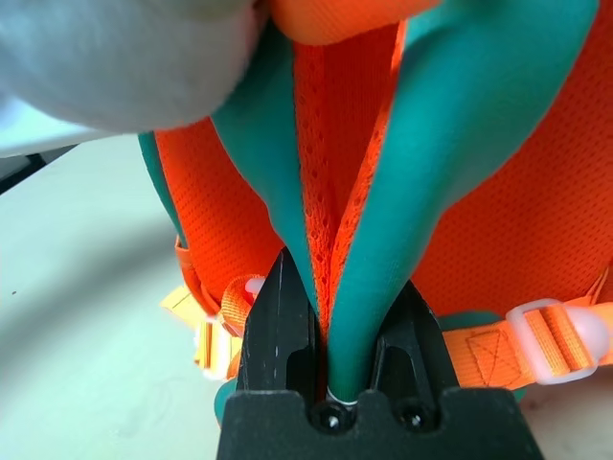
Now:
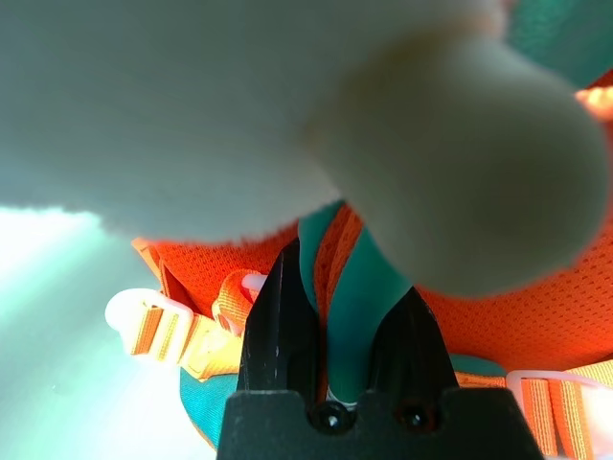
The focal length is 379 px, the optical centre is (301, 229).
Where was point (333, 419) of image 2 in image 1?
on the gripper
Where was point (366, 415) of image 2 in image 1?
on the gripper
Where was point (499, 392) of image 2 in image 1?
on the gripper
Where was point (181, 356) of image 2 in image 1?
hidden
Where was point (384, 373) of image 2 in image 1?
on the gripper
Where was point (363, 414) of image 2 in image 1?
on the gripper
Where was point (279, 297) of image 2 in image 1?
on the gripper
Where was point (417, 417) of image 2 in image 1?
on the gripper
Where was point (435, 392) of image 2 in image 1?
on the gripper
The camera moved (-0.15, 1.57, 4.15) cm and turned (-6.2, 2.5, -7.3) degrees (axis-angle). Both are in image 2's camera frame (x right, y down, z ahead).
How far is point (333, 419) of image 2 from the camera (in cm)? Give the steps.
Same point in image 1: it moves with the camera, so can't triangulate
Depth by eye ≈ 6.4 cm
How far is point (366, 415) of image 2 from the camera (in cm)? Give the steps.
Same point in image 1: it moves with the camera, so can't triangulate
Depth by eye ≈ 6.1 cm
